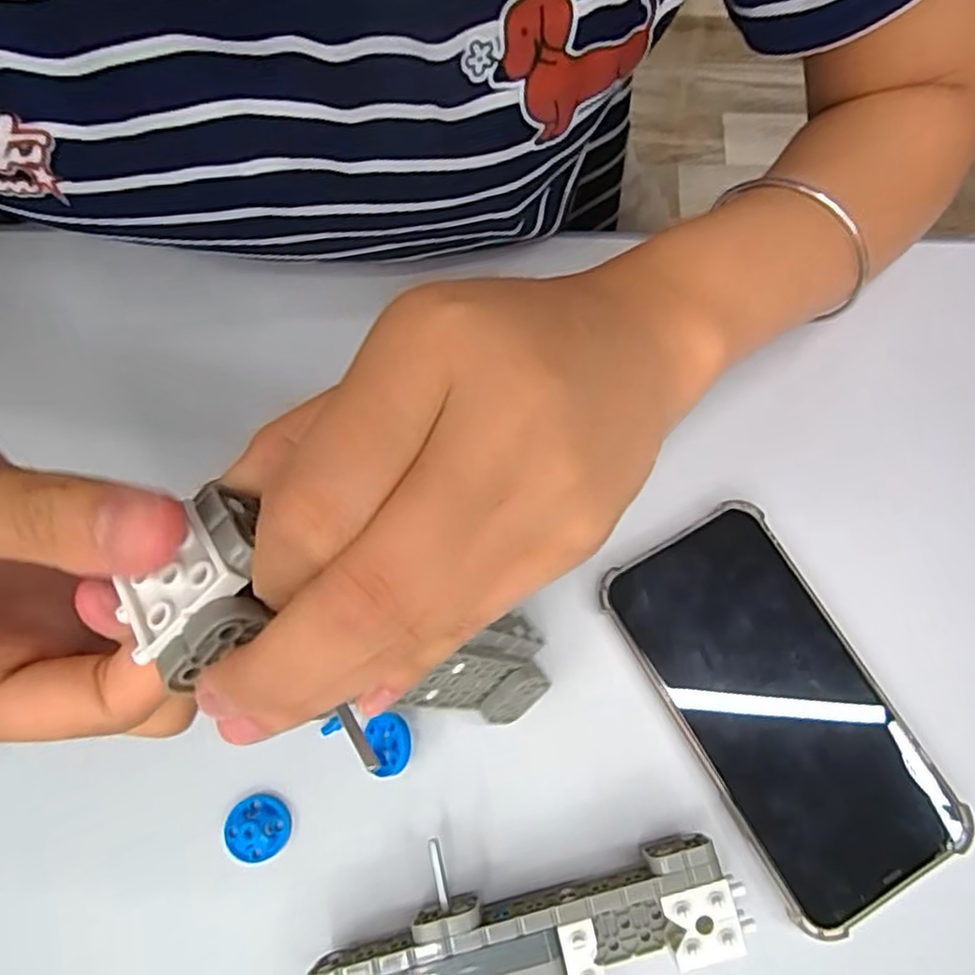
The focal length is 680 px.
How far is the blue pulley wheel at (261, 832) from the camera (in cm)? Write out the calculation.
Edge pixels: (257, 792), (257, 864)
Actual size across the view: about 2.8 cm
Size in pixels = 864 - 792 = 72 px
Distance = focal length * actual size / size in pixels = 680 * 2.8 / 72 = 26.4 cm
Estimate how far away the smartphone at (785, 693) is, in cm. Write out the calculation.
Edge pixels: (677, 536), (899, 894)
Actual size across the view: about 17.4 cm
Size in pixels = sqrt((899 - 677)^2 + (894 - 536)^2) = 421 px
Distance = focal length * actual size / size in pixels = 680 * 17.4 / 421 = 28.1 cm
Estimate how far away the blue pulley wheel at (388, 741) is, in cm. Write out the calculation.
Edge pixels: (388, 712), (388, 778)
Actual size across the view: about 2.6 cm
Size in pixels = 778 - 712 = 66 px
Distance = focal length * actual size / size in pixels = 680 * 2.6 / 66 = 26.8 cm
